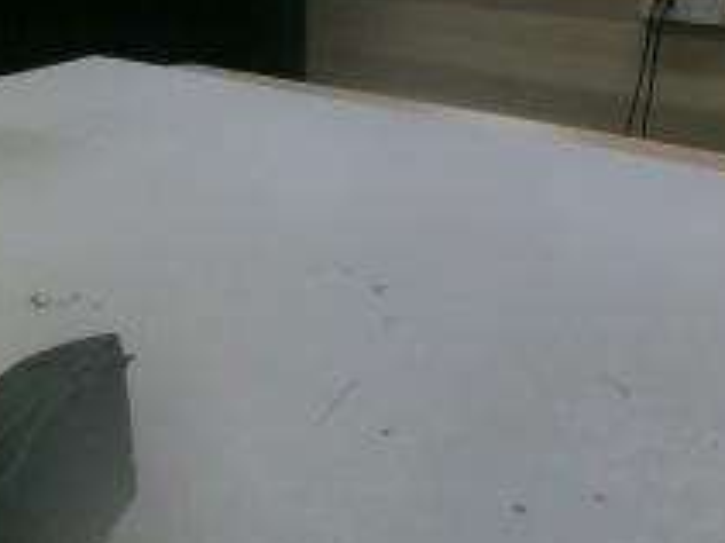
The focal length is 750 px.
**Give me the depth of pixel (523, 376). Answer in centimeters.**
Approx. 24.2cm.

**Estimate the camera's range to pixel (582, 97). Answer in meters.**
Approx. 1.524m.

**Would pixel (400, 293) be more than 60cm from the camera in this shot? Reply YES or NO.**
NO.

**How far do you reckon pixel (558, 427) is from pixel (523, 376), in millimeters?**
Approx. 27mm.

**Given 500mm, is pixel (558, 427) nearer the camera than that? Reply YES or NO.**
YES.

